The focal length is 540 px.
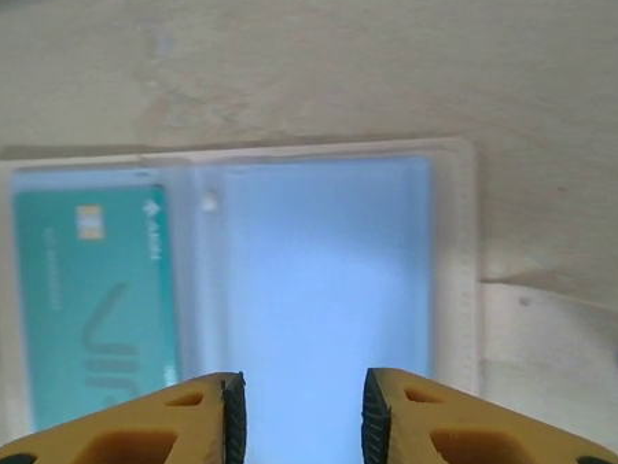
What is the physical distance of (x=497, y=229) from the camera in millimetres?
152

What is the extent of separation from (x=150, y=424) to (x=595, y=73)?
13.5 centimetres

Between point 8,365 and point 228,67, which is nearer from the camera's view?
point 228,67

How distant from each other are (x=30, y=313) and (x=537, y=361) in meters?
0.163

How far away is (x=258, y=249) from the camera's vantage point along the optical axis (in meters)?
0.164

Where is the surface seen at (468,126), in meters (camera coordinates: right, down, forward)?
(0.044, -0.029, 0.149)

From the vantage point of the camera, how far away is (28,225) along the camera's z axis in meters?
0.180

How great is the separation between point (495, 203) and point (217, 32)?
0.097m

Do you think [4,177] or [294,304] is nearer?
[294,304]

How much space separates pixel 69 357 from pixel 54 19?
114 mm

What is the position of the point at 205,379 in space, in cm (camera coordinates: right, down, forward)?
(-1.6, 2.3, 8.7)

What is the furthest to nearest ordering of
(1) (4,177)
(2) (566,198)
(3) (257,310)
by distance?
1. (1) (4,177)
2. (3) (257,310)
3. (2) (566,198)

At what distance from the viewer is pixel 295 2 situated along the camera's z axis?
0.156 meters

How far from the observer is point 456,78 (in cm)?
14.8

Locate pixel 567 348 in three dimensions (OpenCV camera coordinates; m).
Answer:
(0.071, 0.032, 0.152)

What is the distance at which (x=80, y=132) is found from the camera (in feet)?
0.588

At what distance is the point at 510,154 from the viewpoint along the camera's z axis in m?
0.148

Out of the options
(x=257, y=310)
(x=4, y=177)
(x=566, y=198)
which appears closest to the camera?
(x=566, y=198)

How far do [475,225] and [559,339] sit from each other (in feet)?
0.127

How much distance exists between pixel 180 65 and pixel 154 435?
125 mm

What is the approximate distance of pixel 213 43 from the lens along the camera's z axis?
0.164 metres

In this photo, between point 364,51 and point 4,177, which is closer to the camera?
point 364,51

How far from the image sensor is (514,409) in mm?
157
